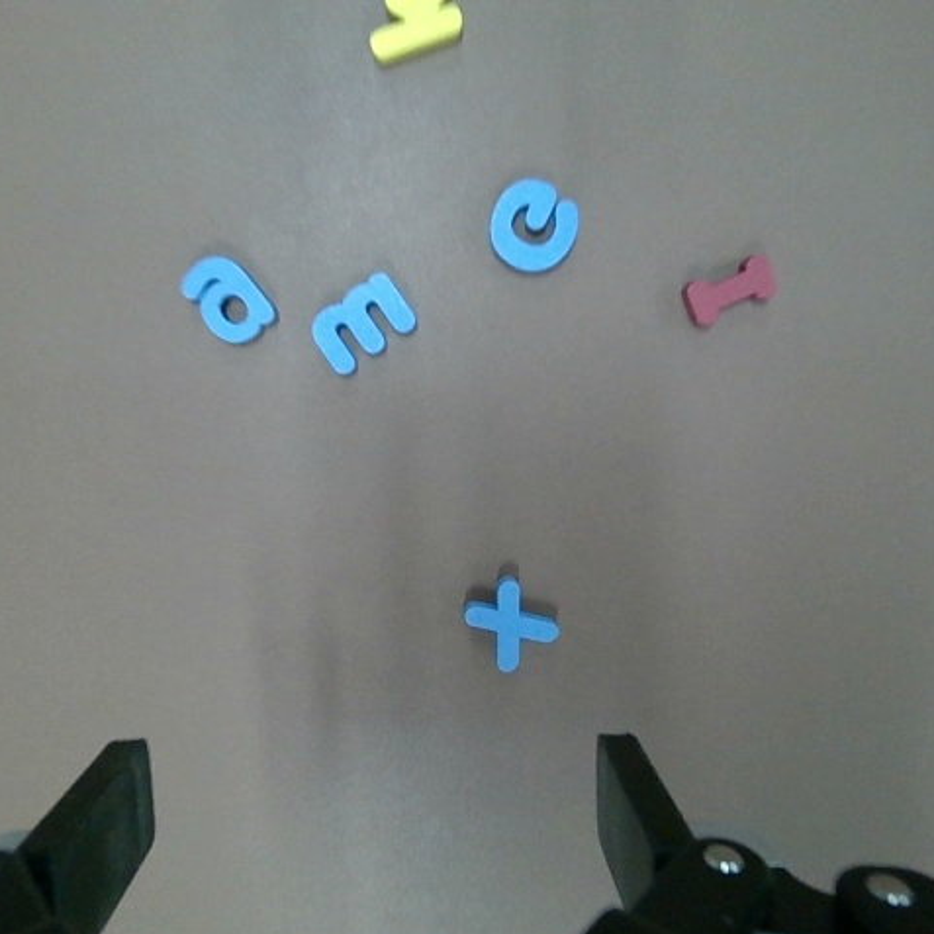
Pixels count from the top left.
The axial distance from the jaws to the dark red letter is 12.8 centimetres.
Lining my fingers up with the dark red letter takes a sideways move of 12.5 centimetres to the right.
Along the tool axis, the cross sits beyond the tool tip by 13.5 centimetres.
